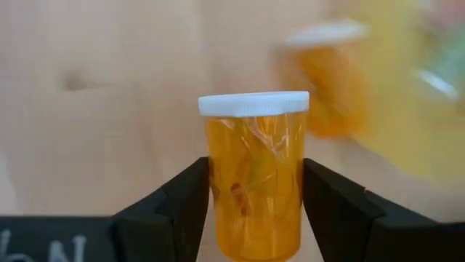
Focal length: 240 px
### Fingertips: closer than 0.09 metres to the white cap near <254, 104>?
yep

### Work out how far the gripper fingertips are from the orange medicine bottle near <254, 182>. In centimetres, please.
Around 1.9 centimetres to the orange medicine bottle near <254, 182>.

